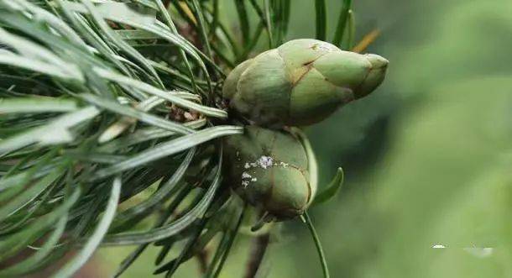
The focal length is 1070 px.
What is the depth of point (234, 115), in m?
0.276
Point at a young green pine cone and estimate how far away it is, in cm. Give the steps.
Location: (301, 82)
Edges: (224, 96), (385, 67)
Size in pixels = √((385 - 224)² + (96 - 67)²) = 164 px
Real size ≈ 4.0 cm
Distance = focal length · real size / size in pixels = 1070 · 4.0 / 164 = 26.1 cm
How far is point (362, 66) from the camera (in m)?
0.257
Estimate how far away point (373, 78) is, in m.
0.261
